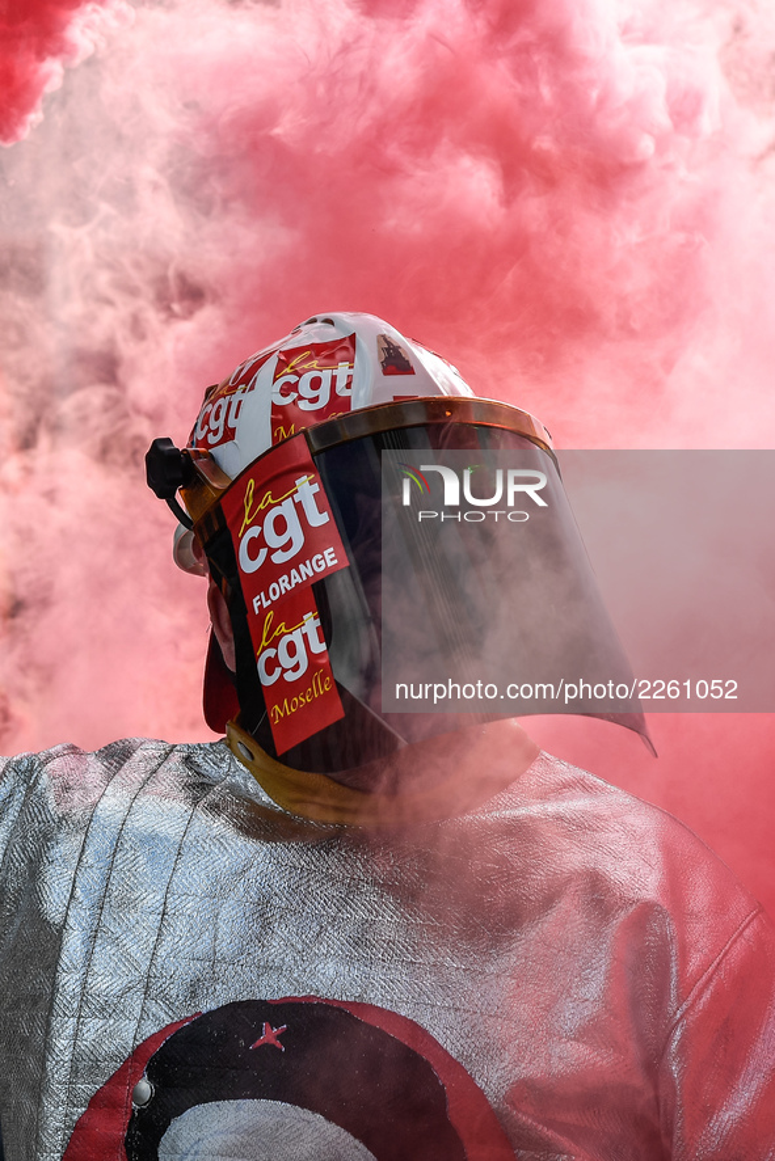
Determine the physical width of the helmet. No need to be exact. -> 28 centimetres
